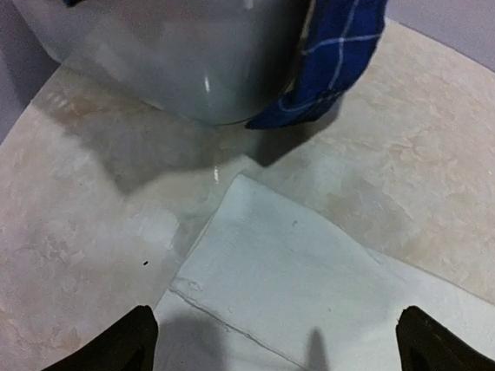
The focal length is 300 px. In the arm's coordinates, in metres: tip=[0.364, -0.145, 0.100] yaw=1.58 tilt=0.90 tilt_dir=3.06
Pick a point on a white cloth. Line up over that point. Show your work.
White cloth: at (313, 301)
Spot straight below the gripper: (259, 321)
Offset right in the image ~ 0.037 m
Offset up in the image ~ 0.014 m
Image right, in the arm's axes = (cos(yaw), sin(yaw)) = (cos(1.58), sin(1.58)) = (-0.009, 1.000)
Image up, in the arm's axes = (-sin(yaw), cos(yaw)) = (-1.000, -0.009)
Move = offset right * image right + offset up * image up = 0.037 * (-0.009, 1.000) + 0.014 * (-1.000, -0.009) = (-0.014, 0.037) m
New position = tip + move = (0.364, -0.145) + (-0.014, 0.037) = (0.350, -0.108) m
Distance to move = sqrt((-0.014)**2 + 0.037**2) = 0.040 m
Already lined up (within 0.02 m)? 0.040 >= 0.02, so no
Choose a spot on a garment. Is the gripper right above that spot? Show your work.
Garment: at (346, 26)
Spot straight below the gripper: (259, 321)
Offset right in the image ~ 0.039 m
Offset up in the image ~ 0.155 m
Image right, in the arm's axes = (cos(yaw), sin(yaw)) = (cos(1.58), sin(1.58)) = (-0.009, 1.000)
Image up, in the arm's axes = (-sin(yaw), cos(yaw)) = (-1.000, -0.009)
Move = offset right * image right + offset up * image up = 0.039 * (-0.009, 1.000) + 0.155 * (-1.000, -0.009) = (-0.155, 0.038) m
New position = tip + move = (0.364, -0.145) + (-0.155, 0.038) = (0.209, -0.107) m
Distance to move = sqrt((-0.155)**2 + 0.038**2) = 0.160 m
Lined up (within 0.02 m)? 0.160 >= 0.02, so no
